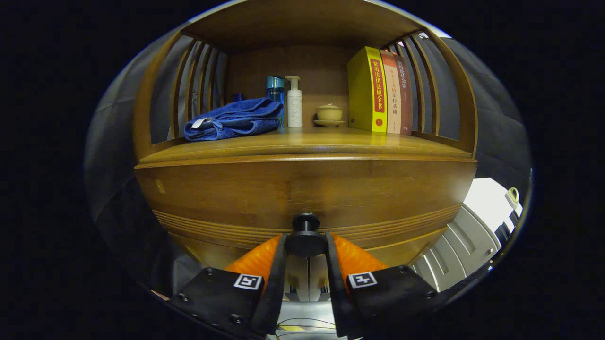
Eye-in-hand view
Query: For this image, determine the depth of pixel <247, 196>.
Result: 14.6 cm
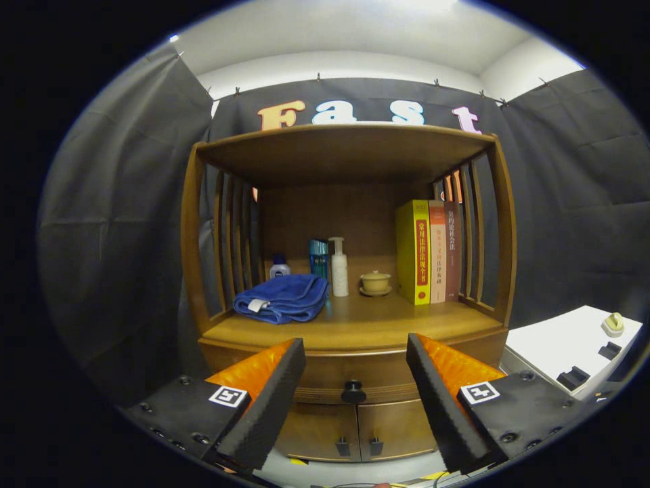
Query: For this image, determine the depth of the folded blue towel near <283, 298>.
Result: 45.2 cm
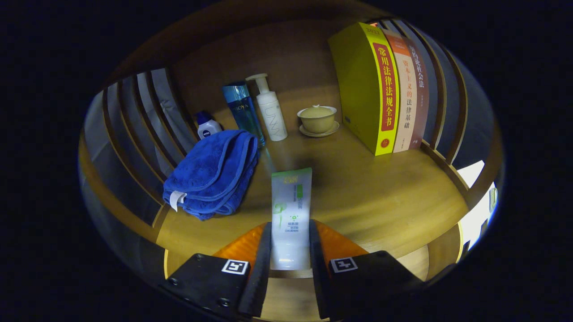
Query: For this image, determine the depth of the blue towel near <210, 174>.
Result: 19.5 cm
